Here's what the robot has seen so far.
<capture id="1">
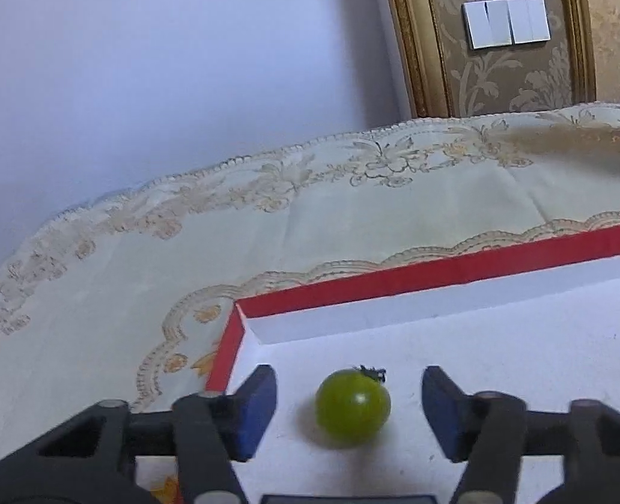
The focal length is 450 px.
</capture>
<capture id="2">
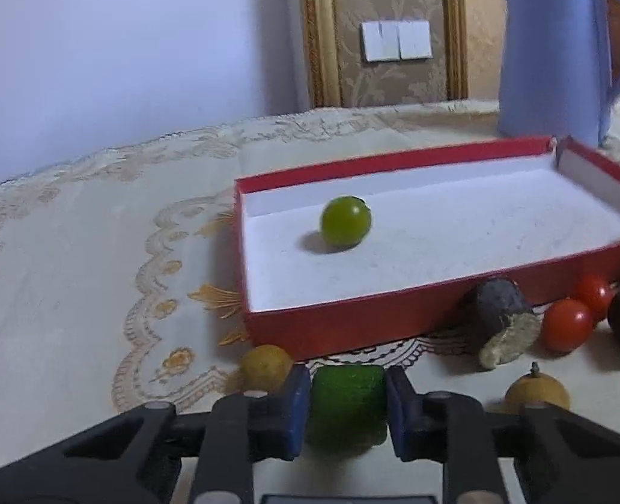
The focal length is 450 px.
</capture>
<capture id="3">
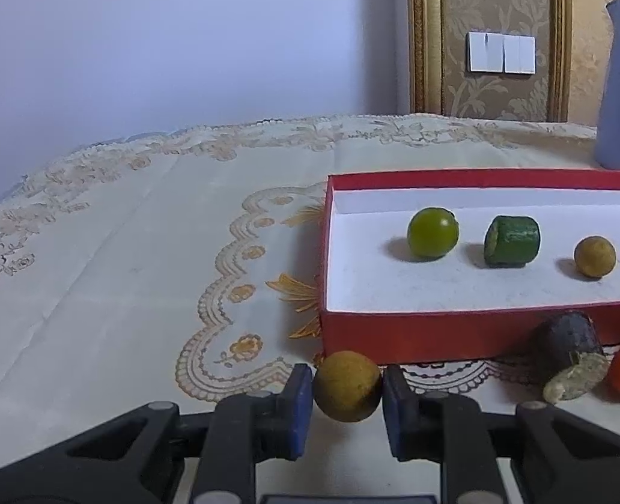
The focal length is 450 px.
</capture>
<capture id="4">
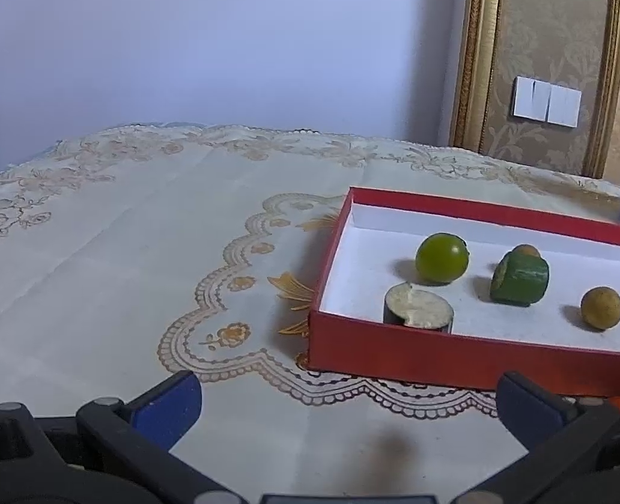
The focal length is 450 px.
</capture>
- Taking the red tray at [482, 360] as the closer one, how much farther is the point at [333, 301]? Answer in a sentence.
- The additional distance from the camera to the point at [333, 301], beyond the red tray at [482, 360], is 75 millimeters.
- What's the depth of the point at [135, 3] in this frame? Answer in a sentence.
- The z-distance from the camera to the point at [135, 3] is 862 millimeters.
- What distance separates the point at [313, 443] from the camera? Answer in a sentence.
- From where the picture was taken, the point at [313, 443] is about 172 millimeters away.
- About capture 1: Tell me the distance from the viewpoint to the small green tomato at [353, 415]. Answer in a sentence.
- The distance from the camera to the small green tomato at [353, 415] is 175 millimeters.
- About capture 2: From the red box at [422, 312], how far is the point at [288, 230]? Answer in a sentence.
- The red box at [422, 312] and the point at [288, 230] sit about 153 millimeters from each other.
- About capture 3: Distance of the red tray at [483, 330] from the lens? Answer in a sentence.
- Seen from the camera, the red tray at [483, 330] lies at a depth of 197 millimeters.
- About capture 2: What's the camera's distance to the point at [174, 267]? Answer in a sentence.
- The point at [174, 267] lies at roughly 316 millimeters from the camera.
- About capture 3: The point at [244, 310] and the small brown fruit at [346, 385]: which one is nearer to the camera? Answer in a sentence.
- Weighing the point at [244, 310] against the small brown fruit at [346, 385] for camera distance, the nearer is the small brown fruit at [346, 385].
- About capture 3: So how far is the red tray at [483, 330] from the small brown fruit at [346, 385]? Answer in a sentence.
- A straight line from the red tray at [483, 330] to the small brown fruit at [346, 385] would be 93 millimeters long.
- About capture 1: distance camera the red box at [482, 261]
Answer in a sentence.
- In camera coordinates, the red box at [482, 261] has a depth of 231 millimeters.
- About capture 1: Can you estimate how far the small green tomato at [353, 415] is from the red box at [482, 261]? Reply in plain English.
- Straight-line distance, the red box at [482, 261] to the small green tomato at [353, 415]: 113 millimeters.
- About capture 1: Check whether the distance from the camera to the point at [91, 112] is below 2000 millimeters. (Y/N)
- Y
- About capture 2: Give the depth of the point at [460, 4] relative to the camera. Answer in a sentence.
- Along the camera's viewing axis, the point at [460, 4] is 915 millimeters out.
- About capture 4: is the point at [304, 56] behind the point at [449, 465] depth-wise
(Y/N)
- Y
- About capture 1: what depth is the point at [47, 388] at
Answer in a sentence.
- In camera coordinates, the point at [47, 388] has a depth of 289 millimeters.
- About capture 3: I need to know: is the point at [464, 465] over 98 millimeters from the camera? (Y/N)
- N
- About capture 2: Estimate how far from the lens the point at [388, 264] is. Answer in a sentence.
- The distance from the camera to the point at [388, 264] is 283 millimeters.
